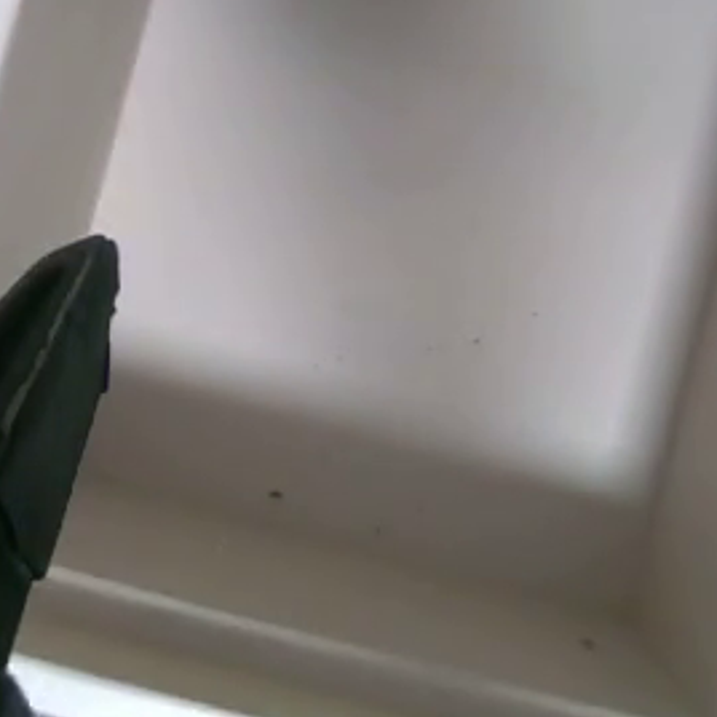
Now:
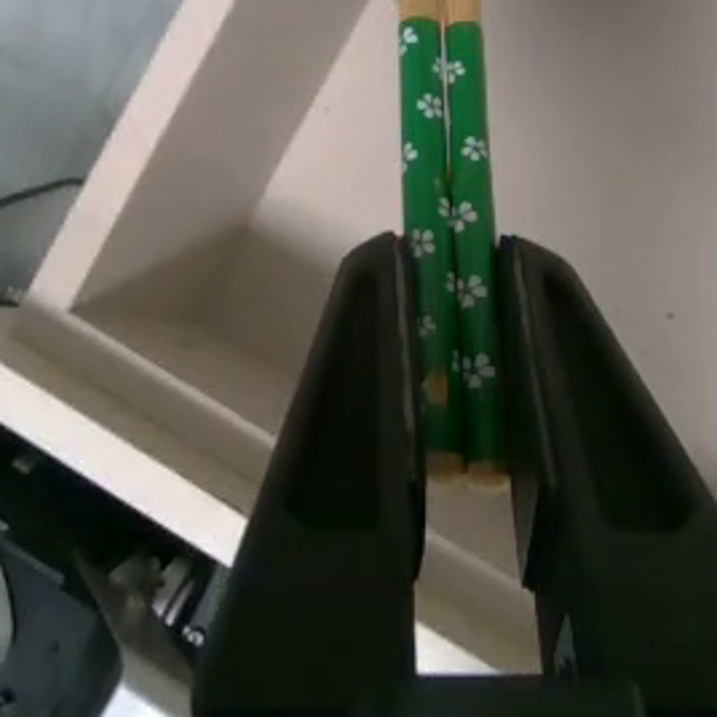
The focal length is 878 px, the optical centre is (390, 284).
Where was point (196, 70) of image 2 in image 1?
out of view
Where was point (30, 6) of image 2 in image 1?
out of view
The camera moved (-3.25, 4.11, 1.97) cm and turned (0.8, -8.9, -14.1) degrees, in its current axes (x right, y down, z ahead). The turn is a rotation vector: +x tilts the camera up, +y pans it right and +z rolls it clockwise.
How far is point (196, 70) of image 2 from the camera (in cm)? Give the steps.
In image 1: out of view, so can't triangulate
Depth: about 33.6 cm
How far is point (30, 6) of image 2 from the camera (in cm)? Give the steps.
In image 1: out of view, so can't triangulate
Depth: about 88.1 cm
